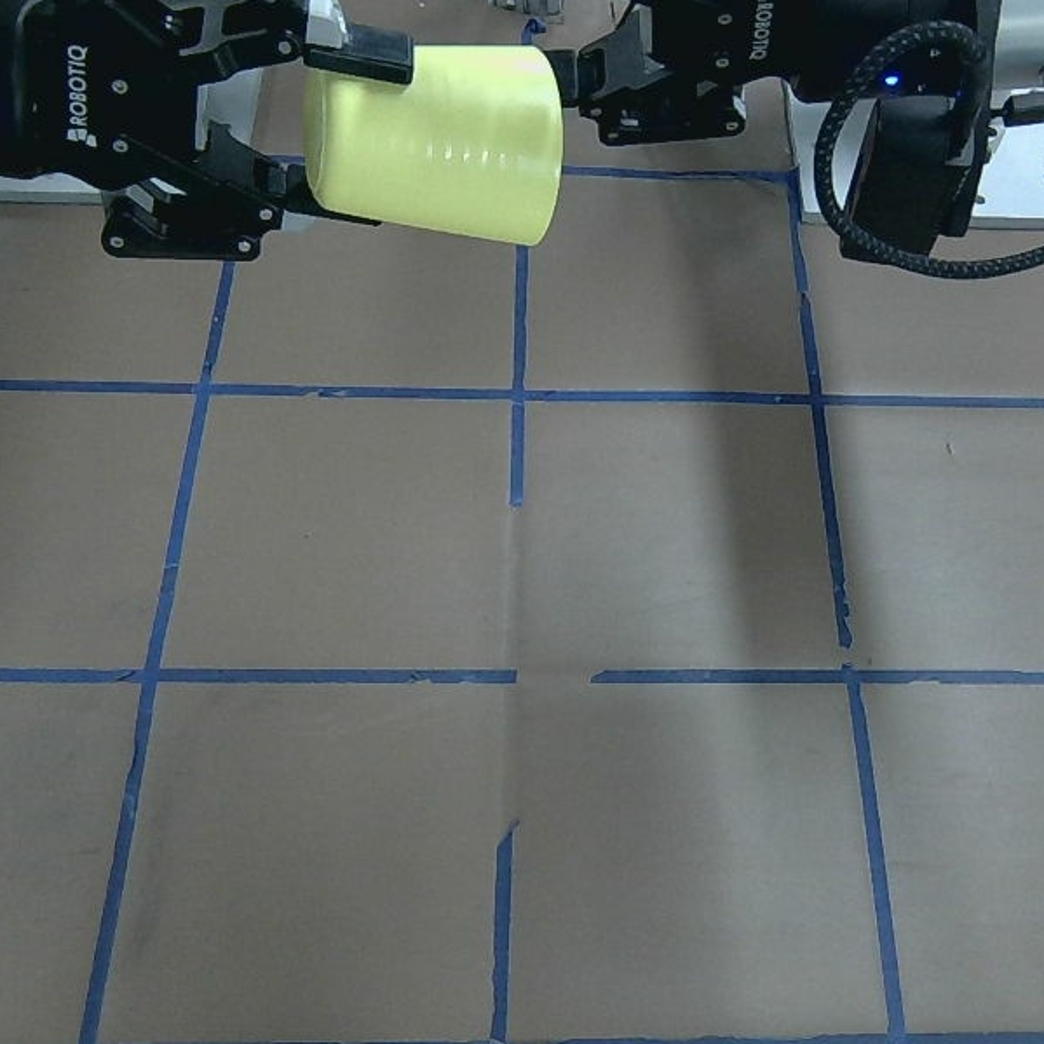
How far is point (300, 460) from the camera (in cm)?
93.6
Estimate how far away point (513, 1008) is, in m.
0.745
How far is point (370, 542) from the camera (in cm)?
90.1
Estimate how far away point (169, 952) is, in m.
0.751
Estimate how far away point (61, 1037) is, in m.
0.723
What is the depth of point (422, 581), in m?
0.889
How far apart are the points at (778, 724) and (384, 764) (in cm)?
27.1
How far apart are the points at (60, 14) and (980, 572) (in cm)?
72.0
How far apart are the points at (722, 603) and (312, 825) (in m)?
0.321
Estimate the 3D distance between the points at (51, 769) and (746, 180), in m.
0.736
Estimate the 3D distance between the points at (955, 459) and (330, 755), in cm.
52.3
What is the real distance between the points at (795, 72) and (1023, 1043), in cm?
61.0
